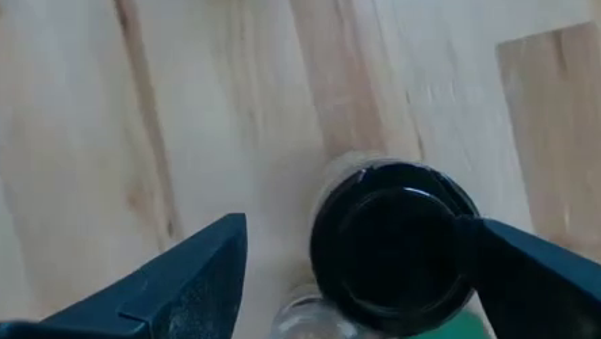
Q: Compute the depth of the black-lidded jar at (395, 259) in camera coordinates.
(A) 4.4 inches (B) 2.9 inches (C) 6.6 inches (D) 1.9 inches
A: A
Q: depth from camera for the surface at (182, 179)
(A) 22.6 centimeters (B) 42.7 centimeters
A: A
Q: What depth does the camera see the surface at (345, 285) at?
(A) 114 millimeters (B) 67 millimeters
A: A
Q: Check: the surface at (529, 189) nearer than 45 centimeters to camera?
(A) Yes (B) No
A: A
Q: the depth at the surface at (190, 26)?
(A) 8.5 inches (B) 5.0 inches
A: A
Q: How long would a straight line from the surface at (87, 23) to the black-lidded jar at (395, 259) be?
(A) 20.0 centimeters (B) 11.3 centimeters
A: A
